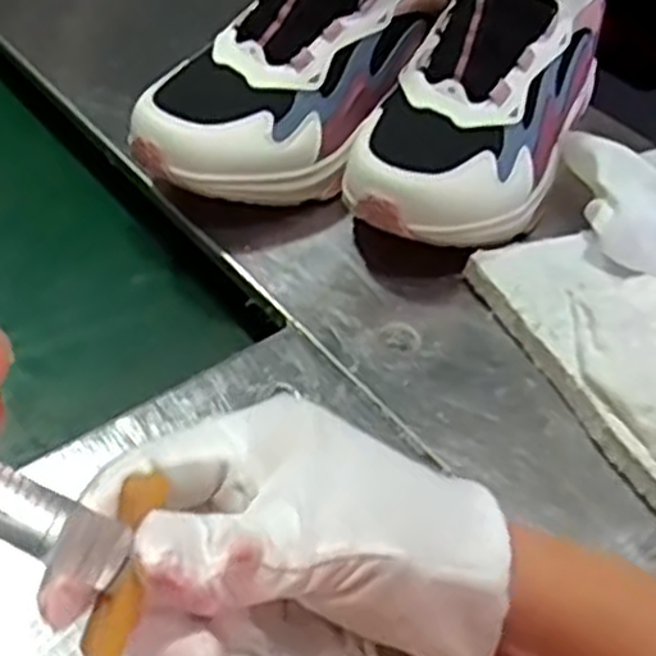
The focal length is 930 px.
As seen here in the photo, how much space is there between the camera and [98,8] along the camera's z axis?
1326 millimetres

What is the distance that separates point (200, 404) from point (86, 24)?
1.08 meters

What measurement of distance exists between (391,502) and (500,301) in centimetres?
22.5

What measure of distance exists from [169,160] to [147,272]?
78 mm

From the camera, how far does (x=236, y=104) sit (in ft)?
1.59

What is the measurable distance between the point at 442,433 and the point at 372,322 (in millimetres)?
71

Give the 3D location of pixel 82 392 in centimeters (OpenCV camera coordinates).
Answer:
(-12.2, 3.2, 46.0)

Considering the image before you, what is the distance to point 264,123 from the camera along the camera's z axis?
479mm

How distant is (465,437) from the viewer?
1.375 feet

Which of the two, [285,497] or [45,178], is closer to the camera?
[285,497]

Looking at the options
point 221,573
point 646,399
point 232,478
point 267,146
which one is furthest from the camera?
point 267,146

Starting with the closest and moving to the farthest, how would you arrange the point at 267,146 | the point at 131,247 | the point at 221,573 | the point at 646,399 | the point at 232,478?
the point at 221,573 < the point at 232,478 < the point at 646,399 < the point at 267,146 < the point at 131,247

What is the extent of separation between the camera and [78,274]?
0.52 metres

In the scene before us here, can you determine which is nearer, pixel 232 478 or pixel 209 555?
pixel 209 555

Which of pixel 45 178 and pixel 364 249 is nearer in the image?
pixel 364 249

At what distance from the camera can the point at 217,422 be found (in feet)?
0.87

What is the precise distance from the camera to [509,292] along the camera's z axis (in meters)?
0.46

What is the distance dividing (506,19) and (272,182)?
0.494ft

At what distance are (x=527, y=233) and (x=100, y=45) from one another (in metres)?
1.02

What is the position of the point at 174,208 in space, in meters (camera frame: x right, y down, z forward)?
(-0.085, -0.066, 0.507)

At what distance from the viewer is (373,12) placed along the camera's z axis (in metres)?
0.50

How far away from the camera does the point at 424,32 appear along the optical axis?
1.693 feet

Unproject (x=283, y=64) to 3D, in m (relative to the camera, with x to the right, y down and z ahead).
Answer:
(-0.024, -0.141, 0.488)
